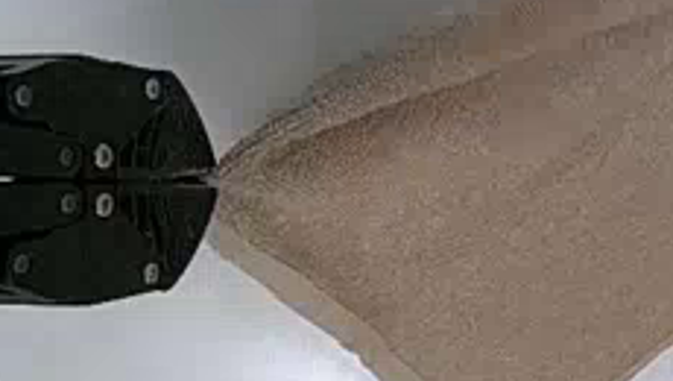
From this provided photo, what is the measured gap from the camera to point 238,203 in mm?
284

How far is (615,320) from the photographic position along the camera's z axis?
36.6cm

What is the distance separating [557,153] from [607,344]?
13.9 cm

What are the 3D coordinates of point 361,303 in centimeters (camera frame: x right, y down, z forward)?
(1.3, 5.7, 32.4)

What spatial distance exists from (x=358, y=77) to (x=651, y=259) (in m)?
0.21

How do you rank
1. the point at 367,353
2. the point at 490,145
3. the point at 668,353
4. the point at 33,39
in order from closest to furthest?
the point at 33,39 → the point at 490,145 → the point at 367,353 → the point at 668,353

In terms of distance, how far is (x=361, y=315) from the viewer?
32.7 cm

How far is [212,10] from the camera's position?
0.26m

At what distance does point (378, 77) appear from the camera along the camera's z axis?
278 millimetres

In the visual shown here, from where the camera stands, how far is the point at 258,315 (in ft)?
1.05

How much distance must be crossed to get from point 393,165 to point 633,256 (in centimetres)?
16.4

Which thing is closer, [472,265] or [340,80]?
[340,80]

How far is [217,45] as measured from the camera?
0.873ft

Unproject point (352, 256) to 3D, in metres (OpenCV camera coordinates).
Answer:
(0.009, 0.032, 0.310)

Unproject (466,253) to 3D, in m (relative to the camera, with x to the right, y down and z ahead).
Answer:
(0.068, 0.033, 0.326)

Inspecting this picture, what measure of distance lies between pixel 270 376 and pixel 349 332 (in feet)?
0.15

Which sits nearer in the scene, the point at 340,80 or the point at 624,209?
the point at 340,80

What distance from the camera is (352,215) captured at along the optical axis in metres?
0.30

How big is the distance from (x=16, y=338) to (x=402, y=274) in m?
0.17

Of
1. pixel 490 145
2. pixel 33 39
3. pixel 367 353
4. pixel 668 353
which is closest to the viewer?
pixel 33 39

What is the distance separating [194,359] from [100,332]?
0.04 meters

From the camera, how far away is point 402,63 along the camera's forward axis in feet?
0.91

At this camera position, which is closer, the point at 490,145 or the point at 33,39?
the point at 33,39
